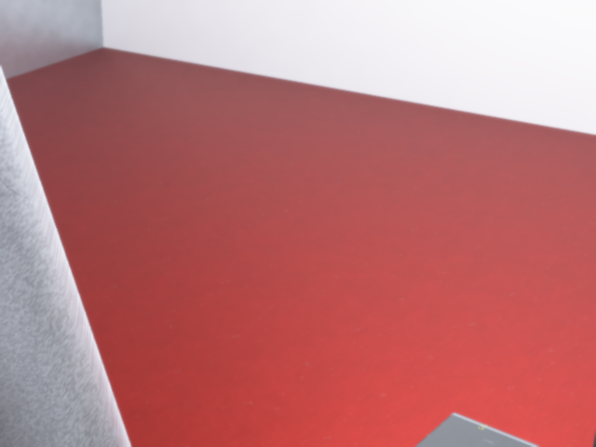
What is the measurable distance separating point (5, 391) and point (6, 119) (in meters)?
0.066

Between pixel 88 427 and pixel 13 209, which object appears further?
pixel 88 427

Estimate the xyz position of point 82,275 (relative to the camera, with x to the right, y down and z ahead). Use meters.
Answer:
(-0.500, 0.120, 2.550)

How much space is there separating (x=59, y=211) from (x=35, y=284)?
8.780ft

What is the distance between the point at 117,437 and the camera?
0.306 metres

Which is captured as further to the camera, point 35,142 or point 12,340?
point 35,142

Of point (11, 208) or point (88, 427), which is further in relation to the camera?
point (88, 427)

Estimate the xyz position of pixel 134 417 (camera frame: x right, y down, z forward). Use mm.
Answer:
(-300, 356, 2017)

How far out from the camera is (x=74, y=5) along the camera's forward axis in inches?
167.39

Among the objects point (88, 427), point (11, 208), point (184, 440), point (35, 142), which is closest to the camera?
point (11, 208)

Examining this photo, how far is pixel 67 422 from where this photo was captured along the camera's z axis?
28.3 cm

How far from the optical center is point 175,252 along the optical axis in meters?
2.673

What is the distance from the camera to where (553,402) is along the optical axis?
209.5 centimetres

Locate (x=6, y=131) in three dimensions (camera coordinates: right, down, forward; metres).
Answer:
(-0.071, -0.022, 0.266)

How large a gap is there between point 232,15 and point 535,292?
200.5 cm

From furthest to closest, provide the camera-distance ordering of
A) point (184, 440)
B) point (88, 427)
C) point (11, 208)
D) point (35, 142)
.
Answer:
point (35, 142) > point (184, 440) > point (88, 427) > point (11, 208)

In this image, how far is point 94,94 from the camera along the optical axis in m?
3.856

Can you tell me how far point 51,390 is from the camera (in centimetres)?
27.8

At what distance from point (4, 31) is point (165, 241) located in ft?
5.224

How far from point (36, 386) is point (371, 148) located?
3.152m

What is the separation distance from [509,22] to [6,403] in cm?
348.0

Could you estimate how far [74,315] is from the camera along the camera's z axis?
11.37 inches

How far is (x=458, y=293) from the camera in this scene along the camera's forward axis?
2506mm
